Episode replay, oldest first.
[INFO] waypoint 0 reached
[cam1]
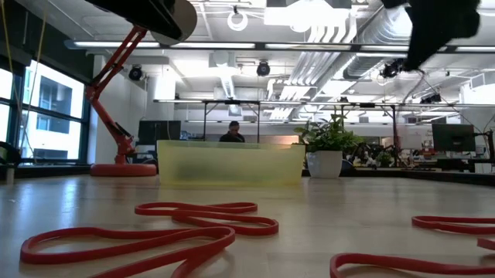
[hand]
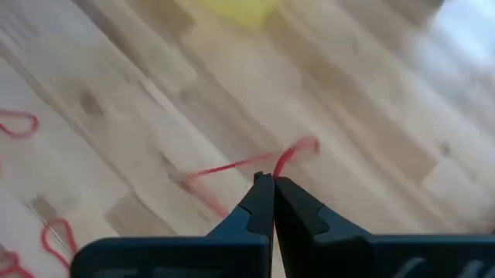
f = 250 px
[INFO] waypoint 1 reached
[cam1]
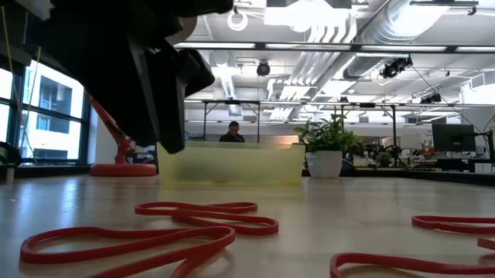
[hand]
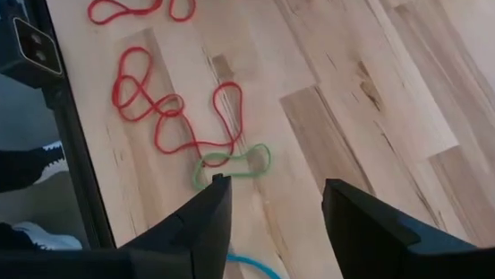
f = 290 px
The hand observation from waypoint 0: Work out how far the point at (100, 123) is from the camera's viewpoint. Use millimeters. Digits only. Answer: 269
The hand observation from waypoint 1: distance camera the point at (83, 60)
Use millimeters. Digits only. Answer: 288
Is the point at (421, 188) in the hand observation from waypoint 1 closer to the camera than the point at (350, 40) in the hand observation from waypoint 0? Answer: yep
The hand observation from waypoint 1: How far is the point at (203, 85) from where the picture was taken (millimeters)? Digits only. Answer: 276
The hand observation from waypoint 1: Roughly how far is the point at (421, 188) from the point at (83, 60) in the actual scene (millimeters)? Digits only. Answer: 336
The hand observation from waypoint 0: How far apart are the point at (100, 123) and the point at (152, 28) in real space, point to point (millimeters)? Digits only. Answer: 121
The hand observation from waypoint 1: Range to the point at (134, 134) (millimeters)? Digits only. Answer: 271
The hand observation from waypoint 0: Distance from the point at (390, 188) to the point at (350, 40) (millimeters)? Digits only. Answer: 173
